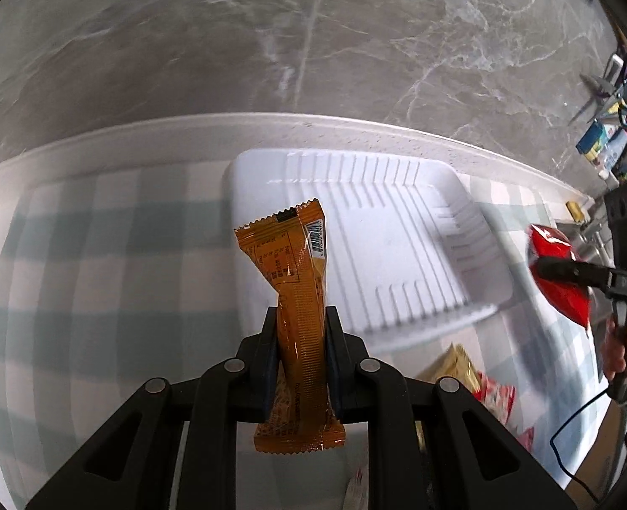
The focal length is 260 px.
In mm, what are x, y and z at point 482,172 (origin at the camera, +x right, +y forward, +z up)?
(270, 336, 128)

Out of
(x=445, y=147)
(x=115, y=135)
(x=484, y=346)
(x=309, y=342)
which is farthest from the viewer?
(x=445, y=147)

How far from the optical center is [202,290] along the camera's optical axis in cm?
19.0

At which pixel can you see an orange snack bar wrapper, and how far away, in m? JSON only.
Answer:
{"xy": [298, 316], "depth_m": 0.100}

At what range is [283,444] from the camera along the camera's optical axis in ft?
0.267

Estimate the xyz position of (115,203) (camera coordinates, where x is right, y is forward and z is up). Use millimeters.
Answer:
(-196, 201, 50)

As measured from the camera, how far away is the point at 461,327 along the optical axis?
0.225 m

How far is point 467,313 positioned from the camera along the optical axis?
7.89 inches

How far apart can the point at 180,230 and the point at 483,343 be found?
1.044ft

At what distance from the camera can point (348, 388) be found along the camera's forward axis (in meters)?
0.074

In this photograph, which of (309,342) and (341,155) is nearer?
(309,342)

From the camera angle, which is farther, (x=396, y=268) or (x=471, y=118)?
(x=471, y=118)

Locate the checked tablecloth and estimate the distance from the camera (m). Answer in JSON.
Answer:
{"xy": [98, 274], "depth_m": 0.170}

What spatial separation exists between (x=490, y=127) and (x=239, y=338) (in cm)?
40.2

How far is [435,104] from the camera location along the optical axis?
240 millimetres

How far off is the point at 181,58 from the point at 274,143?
0.127 metres

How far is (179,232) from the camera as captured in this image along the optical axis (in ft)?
0.682

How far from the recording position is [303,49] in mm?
171

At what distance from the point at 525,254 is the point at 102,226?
0.549 m
